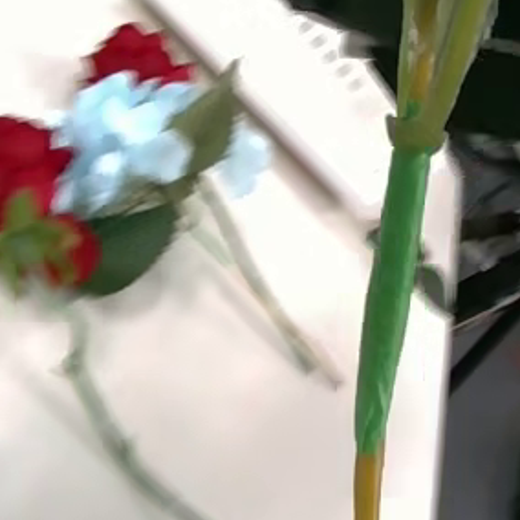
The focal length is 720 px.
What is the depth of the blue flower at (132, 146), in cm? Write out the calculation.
Real size ≈ 7.9 cm
Edge pixels: (55, 137), (189, 153)
Size in pixels = √((189 − 55)² + (153 − 137)²) = 135 px
Depth = focal length × real size / size in pixels = 720 × 7.9 / 135 = 42.1 cm
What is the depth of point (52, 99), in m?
0.532
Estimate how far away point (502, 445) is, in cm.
257.6
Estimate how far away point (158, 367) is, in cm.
47.5
